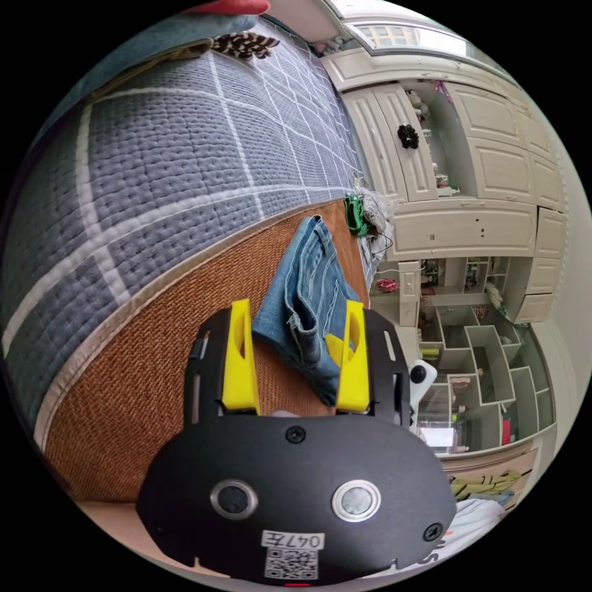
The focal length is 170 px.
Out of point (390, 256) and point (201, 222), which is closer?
point (201, 222)

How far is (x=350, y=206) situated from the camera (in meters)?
0.839

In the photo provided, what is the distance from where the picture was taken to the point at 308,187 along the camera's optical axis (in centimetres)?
50.1

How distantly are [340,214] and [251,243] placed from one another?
0.677 meters

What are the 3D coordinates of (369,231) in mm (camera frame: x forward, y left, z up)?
(1360, -628, 606)

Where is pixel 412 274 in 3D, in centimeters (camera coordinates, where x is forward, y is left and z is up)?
(192.8, -147.6, 35.1)

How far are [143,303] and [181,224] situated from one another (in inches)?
4.01

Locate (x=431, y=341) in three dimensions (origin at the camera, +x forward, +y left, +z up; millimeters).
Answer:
(2346, -2257, -666)

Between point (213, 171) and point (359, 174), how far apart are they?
5.847 feet

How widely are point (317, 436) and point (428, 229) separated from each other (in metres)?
2.296

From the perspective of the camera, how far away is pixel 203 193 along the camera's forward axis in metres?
0.188

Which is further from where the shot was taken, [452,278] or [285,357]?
[452,278]

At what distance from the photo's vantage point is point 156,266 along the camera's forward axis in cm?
14.5

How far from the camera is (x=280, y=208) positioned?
0.356 meters

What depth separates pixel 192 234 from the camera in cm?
18.2

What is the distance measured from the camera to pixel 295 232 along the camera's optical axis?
42.1cm

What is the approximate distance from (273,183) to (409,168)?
1.908 m

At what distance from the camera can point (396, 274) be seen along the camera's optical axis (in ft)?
6.824

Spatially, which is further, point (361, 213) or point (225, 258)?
point (361, 213)

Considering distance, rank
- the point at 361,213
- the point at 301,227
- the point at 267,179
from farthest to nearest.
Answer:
1. the point at 361,213
2. the point at 301,227
3. the point at 267,179

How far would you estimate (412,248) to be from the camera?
1.776 metres

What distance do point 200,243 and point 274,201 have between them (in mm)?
215

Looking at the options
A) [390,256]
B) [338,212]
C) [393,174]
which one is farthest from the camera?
[390,256]
